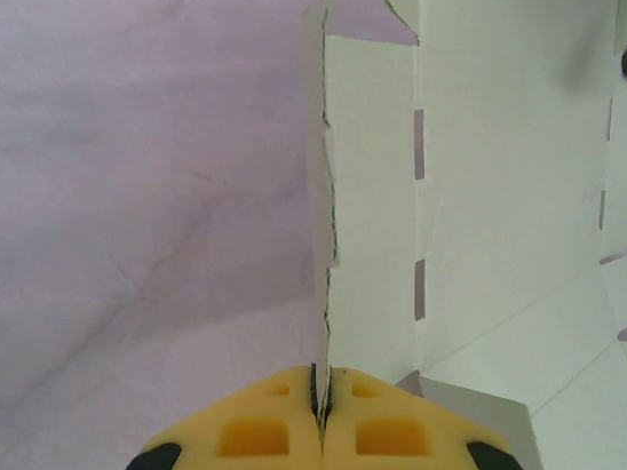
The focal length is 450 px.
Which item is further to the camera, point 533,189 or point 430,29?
point 533,189

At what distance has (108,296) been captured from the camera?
193 mm

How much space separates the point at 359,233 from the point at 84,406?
0.435 ft

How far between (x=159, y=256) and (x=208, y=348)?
0.157 ft

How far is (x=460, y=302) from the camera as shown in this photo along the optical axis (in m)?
0.163

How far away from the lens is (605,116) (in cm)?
21.2

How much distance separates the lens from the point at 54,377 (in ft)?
0.577

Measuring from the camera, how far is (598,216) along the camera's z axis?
22.3 cm

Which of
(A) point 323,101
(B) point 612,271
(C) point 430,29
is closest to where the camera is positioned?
(A) point 323,101

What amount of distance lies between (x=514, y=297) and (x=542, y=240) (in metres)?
0.030

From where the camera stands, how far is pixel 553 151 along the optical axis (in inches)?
7.41

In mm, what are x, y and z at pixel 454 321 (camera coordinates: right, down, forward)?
(51, 31, 162)

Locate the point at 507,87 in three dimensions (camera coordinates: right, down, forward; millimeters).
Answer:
(71, -54, 162)

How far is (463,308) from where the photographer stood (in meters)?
0.165

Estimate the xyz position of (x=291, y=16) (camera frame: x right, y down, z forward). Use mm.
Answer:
(-15, -147, 298)

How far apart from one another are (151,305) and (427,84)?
0.472ft

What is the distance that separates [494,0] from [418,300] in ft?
0.346

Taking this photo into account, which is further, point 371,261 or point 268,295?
point 268,295

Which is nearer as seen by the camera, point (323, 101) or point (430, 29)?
point (323, 101)

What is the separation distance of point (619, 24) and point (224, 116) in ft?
0.655

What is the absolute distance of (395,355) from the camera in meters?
0.139

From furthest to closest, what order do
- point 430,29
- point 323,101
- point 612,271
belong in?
1. point 612,271
2. point 430,29
3. point 323,101

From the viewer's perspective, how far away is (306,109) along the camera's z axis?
26.7 centimetres
